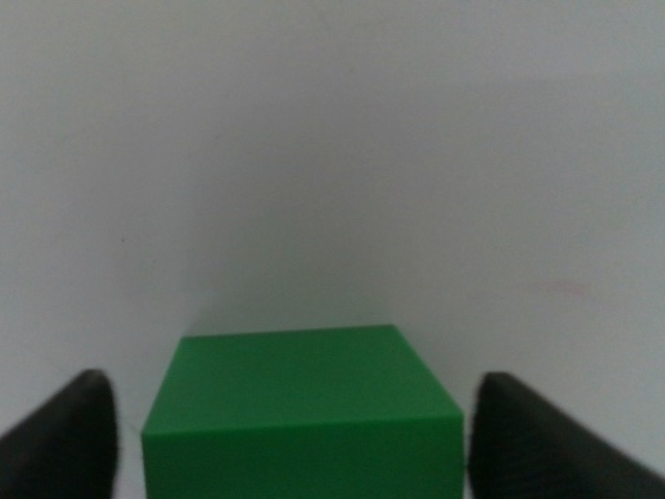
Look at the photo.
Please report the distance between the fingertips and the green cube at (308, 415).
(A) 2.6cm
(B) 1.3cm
(B) 1.3cm
